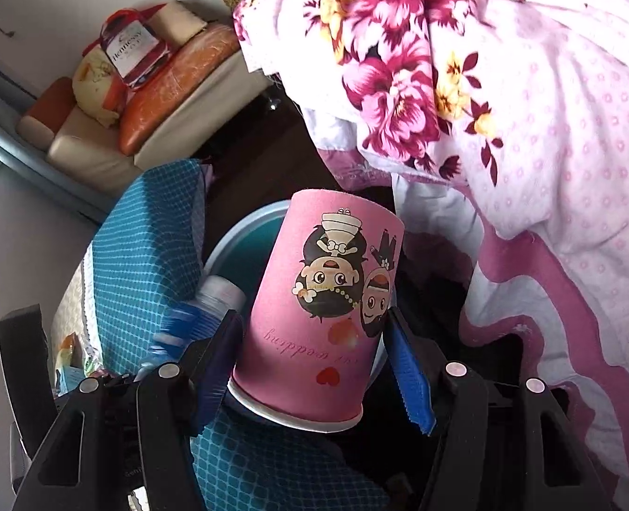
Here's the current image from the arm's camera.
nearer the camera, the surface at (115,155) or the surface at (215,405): the surface at (215,405)
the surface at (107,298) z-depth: 356 mm
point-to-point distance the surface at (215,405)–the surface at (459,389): 78 mm
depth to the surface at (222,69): 855 mm
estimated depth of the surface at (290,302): 108 mm
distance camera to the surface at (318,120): 414 mm
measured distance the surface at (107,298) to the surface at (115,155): 842 mm
